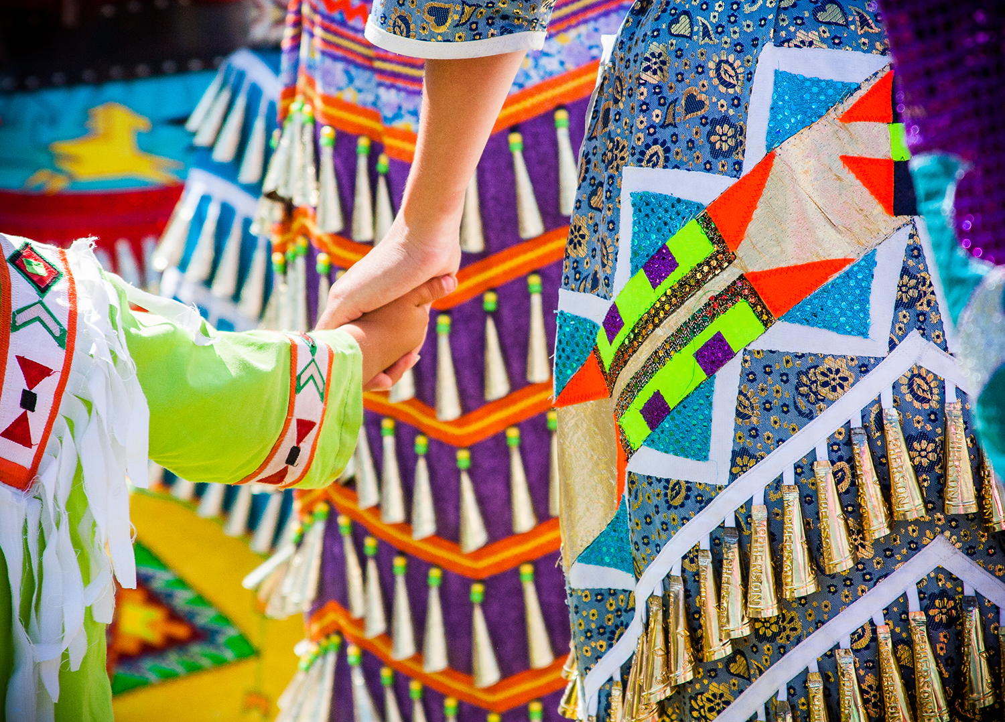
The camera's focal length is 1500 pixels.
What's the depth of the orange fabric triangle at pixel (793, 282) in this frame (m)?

1.30 m.

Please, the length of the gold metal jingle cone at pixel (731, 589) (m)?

0.10 m.

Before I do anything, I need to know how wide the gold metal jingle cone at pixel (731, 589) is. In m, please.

0.02 m.

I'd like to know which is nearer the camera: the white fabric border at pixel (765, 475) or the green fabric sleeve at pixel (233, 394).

The white fabric border.

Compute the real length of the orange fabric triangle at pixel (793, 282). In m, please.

0.09 m.

